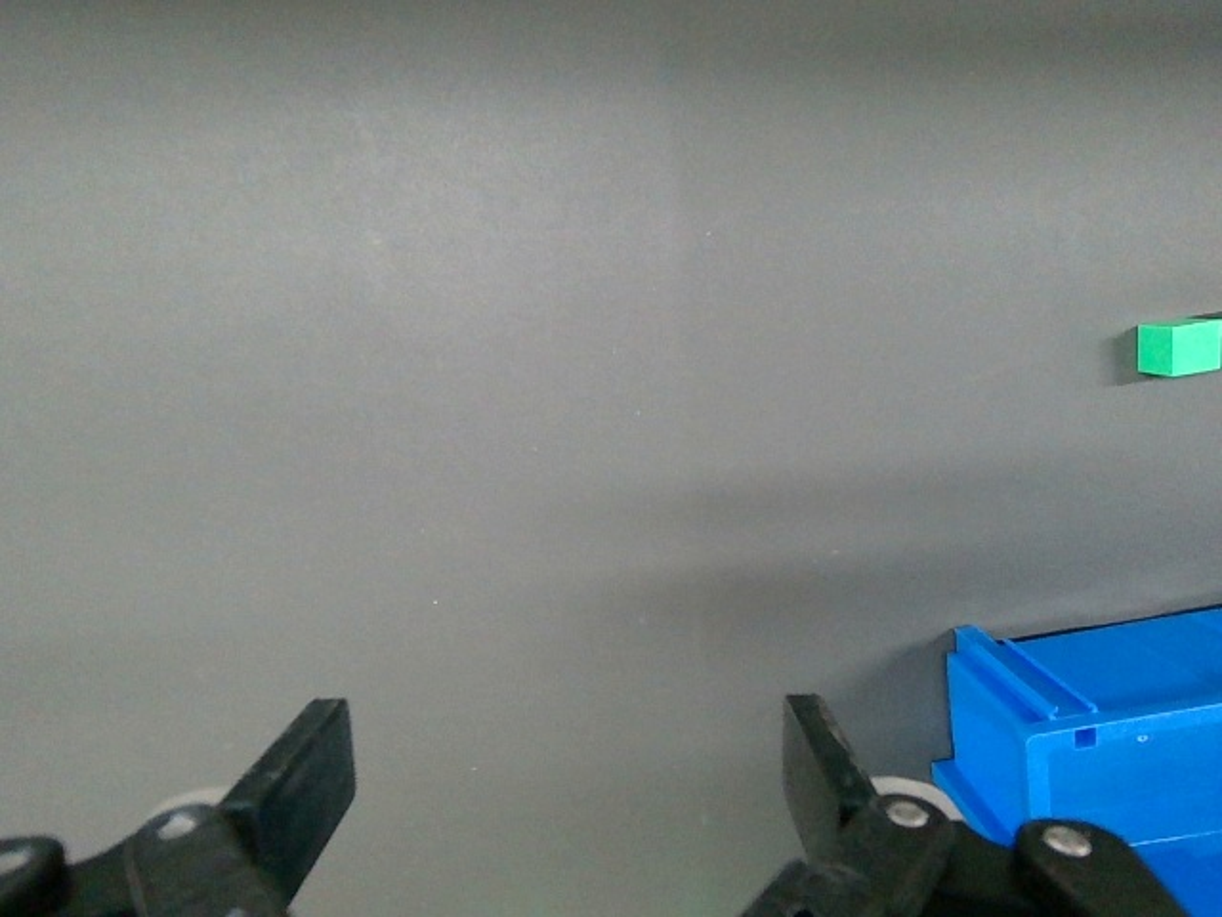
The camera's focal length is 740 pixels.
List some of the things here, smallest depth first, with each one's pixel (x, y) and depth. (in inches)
blue plastic bin: [1117, 728], 17.5 in
green block: [1184, 346], 20.3 in

